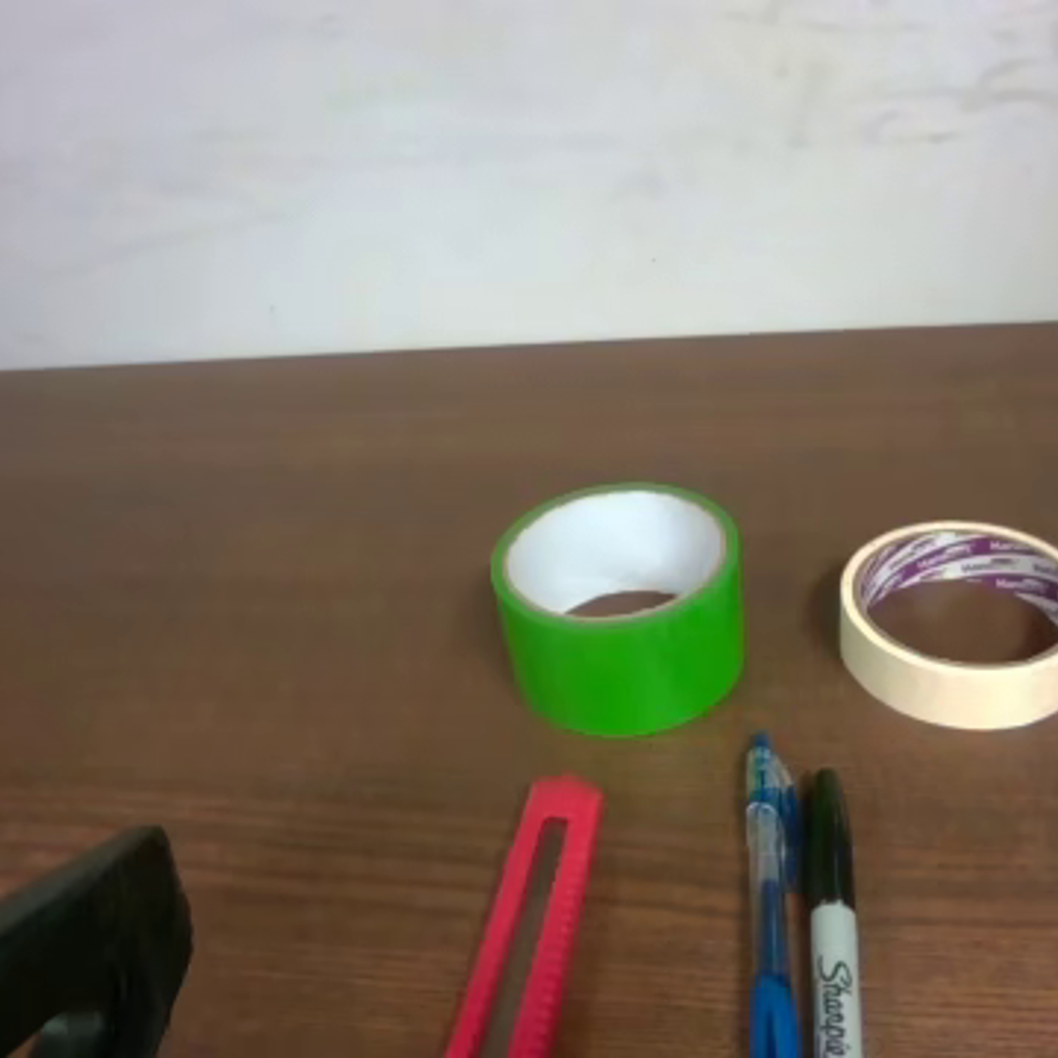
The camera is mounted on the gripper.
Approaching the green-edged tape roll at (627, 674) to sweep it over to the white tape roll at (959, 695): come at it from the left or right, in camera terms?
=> left
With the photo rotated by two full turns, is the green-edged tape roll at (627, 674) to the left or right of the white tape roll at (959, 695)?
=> left
